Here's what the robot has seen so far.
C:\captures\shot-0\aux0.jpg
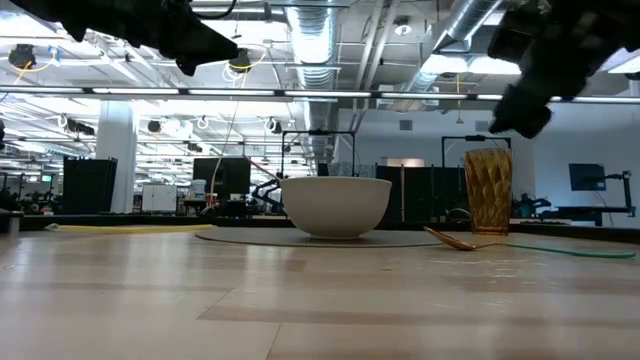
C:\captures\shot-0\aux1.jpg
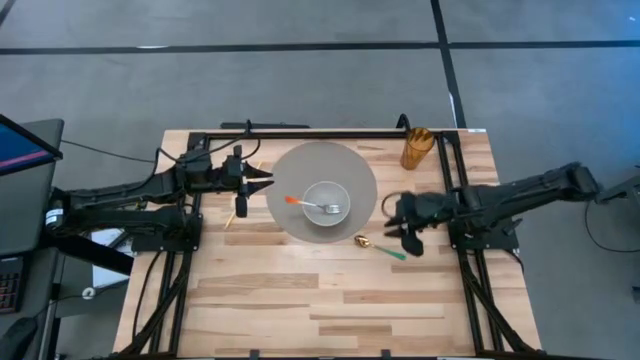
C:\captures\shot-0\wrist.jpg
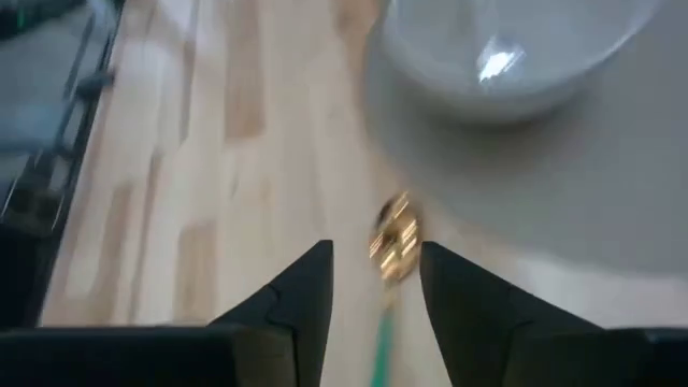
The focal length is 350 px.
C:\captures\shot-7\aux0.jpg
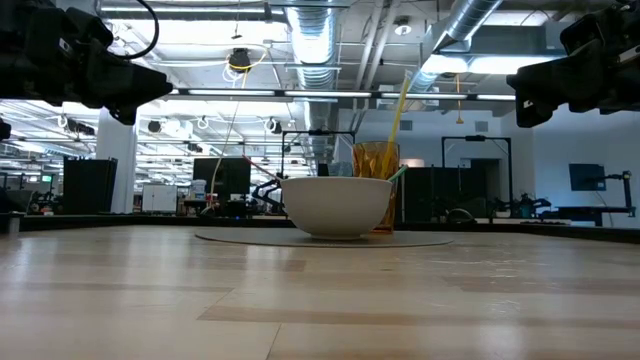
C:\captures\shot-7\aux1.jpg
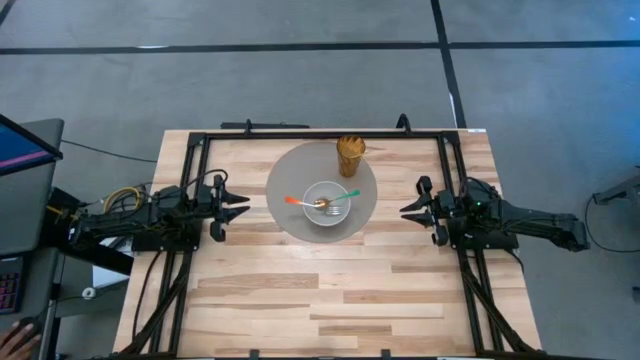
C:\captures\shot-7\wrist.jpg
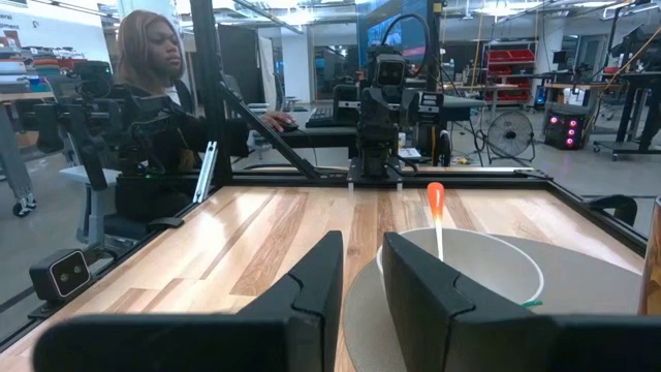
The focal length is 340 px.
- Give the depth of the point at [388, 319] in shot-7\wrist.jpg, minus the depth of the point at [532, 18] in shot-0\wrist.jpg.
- 0.055 meters
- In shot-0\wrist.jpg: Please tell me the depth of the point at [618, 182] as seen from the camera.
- 0.216 meters
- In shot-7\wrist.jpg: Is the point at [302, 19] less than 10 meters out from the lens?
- yes
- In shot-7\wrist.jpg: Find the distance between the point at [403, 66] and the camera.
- 0.575 meters
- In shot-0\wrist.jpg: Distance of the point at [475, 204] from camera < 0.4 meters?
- yes
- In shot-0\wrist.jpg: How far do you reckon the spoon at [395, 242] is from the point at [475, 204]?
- 0.060 meters
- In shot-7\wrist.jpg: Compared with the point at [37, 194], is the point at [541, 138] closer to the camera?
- no
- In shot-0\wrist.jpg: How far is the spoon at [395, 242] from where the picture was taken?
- 0.241 meters
